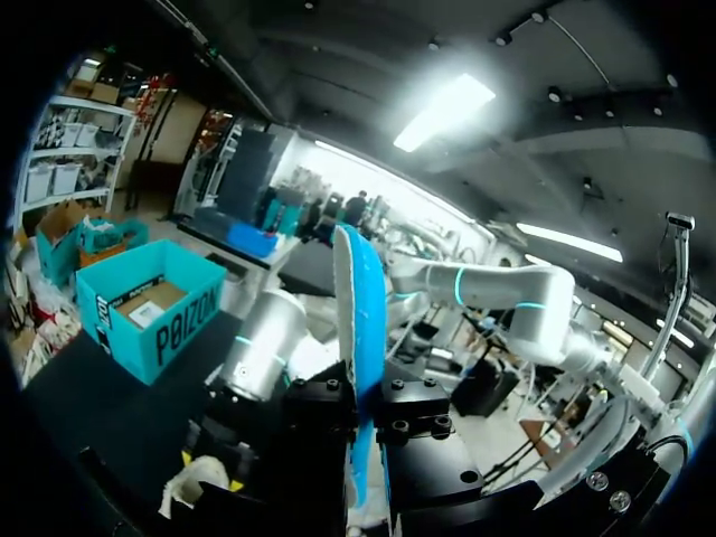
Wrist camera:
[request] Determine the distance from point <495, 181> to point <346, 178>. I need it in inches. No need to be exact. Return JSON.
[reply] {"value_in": 112}
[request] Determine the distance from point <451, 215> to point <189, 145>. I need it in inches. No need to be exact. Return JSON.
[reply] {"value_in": 212}
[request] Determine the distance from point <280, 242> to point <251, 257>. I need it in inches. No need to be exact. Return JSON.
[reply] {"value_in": 19}
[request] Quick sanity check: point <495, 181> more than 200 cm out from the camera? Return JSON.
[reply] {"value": true}
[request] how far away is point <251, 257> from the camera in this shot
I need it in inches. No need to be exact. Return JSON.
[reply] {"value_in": 51}
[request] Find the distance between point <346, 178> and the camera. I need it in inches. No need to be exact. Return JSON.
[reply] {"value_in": 175}
